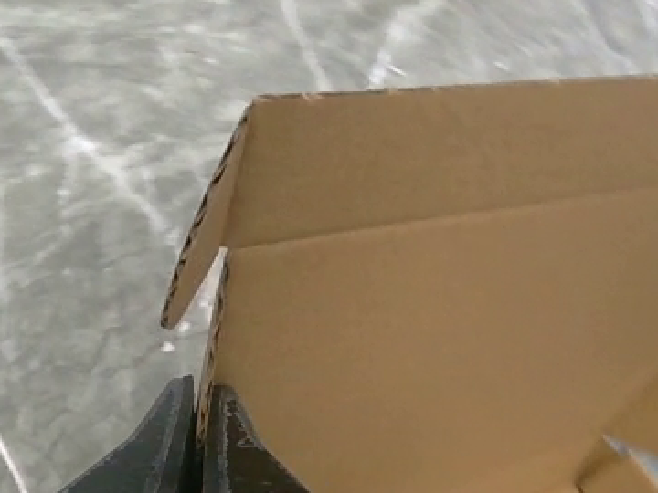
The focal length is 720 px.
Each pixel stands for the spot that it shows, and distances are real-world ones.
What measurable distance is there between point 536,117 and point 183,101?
0.687 ft

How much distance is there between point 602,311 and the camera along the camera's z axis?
8.21 inches

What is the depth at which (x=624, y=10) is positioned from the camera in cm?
52.8

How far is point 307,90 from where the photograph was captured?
0.358 meters

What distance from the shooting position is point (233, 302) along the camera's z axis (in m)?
0.134

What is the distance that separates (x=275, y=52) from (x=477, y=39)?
0.138m

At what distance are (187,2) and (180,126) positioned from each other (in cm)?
7.5

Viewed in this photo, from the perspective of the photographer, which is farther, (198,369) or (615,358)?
(198,369)

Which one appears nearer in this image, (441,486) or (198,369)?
(441,486)

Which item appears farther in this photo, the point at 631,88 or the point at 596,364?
the point at 596,364

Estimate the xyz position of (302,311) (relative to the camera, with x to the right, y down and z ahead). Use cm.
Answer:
(-0.6, 1.3, 14.6)

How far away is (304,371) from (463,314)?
41 millimetres

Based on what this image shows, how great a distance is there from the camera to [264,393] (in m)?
0.158

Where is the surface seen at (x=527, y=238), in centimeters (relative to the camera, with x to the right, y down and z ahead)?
(4.3, -0.1, 16.6)

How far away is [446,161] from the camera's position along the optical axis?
0.137m

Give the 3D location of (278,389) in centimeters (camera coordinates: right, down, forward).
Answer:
(-1.1, 3.2, 16.0)

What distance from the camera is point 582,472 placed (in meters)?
0.295

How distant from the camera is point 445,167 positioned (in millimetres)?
138

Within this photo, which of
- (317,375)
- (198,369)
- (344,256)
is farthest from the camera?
(198,369)

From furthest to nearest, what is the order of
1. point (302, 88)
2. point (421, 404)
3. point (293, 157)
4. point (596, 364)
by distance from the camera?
point (302, 88), point (596, 364), point (421, 404), point (293, 157)

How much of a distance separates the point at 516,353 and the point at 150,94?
196 mm

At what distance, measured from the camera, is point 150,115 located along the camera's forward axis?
308 millimetres

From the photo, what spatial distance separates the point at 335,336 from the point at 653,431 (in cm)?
17.8
